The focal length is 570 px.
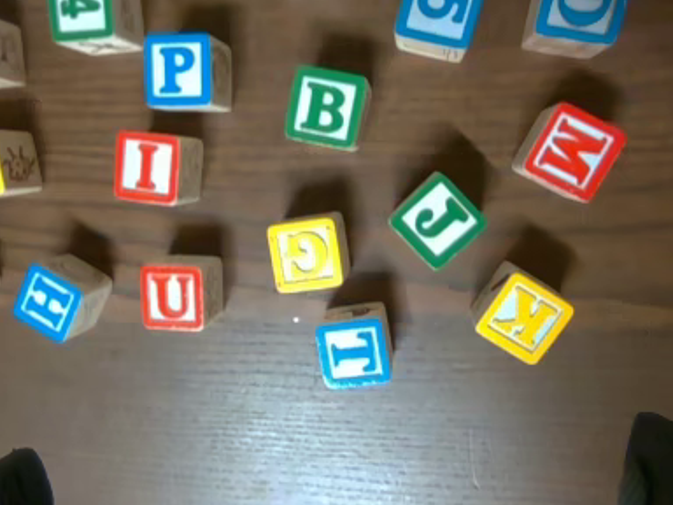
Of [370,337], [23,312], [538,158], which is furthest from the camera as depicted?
[23,312]

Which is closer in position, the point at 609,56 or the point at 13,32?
the point at 609,56

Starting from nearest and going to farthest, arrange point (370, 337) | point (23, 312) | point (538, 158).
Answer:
1. point (538, 158)
2. point (370, 337)
3. point (23, 312)

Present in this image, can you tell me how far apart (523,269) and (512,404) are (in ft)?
0.22

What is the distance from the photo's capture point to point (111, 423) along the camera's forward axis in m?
0.31

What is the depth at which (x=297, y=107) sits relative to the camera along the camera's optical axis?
0.24 meters

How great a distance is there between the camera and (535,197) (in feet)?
0.86

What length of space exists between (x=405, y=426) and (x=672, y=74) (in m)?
0.20

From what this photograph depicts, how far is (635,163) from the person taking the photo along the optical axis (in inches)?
10.02

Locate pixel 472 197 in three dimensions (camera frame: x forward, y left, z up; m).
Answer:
(0.266, -0.062, 0.025)

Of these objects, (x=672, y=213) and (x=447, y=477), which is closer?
(x=672, y=213)

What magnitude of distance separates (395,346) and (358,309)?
2.9cm

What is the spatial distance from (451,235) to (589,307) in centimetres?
8.1

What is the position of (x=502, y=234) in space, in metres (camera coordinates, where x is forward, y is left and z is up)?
(0.266, -0.076, 0.008)

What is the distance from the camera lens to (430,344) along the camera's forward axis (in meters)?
0.28

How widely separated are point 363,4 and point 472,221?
110mm

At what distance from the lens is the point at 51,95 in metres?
0.29

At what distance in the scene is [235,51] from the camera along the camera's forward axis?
270mm

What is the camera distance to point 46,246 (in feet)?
0.98

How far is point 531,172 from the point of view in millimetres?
232

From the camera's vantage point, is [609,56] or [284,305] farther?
[284,305]

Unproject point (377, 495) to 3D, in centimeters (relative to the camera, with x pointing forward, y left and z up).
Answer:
(29.5, -2.1, -12.8)

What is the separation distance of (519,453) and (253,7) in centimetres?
25.0
